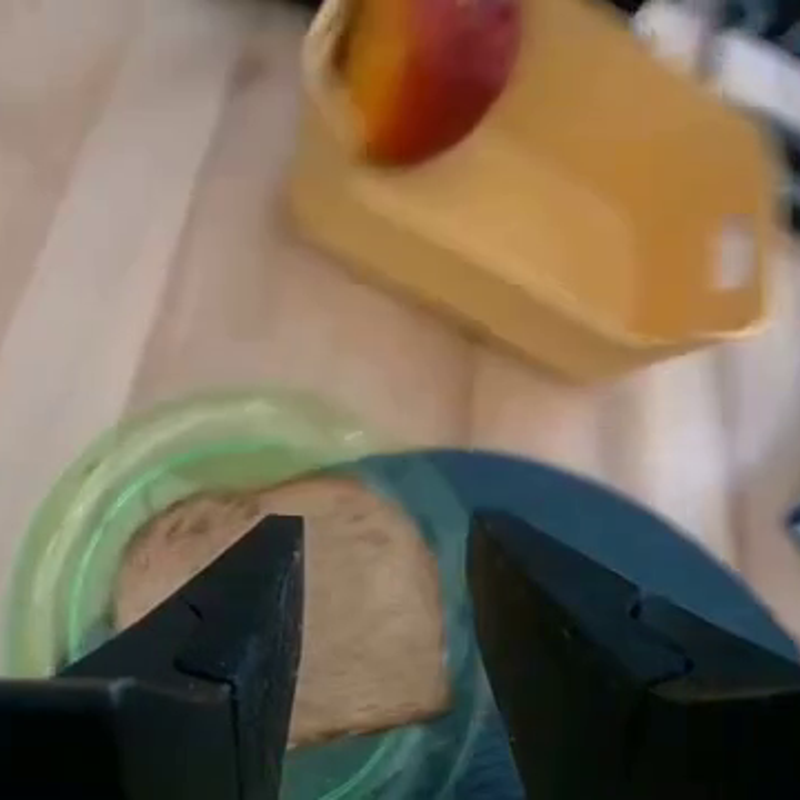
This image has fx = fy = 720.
Q1. Quick one: left or right to back the gripper off from the translucent green plate @ (74, 554)?
(1) left
(2) right
A1. (2)

Q2. Horizontally, relative to the translucent green plate @ (74, 554), is the toast slice @ (372, 605) left or right in the picture?
(1) right
(2) left
A2. (1)

